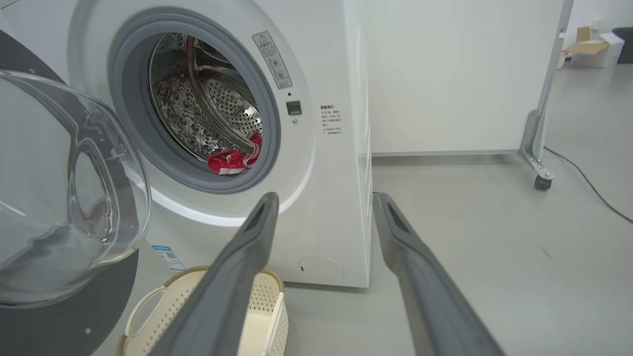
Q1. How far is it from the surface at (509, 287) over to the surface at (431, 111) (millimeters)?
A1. 588

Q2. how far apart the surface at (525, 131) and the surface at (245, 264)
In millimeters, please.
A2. 1090

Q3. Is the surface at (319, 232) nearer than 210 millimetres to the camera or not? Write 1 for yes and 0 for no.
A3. 0

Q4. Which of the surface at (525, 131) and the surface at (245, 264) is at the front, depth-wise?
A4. surface at (245, 264)

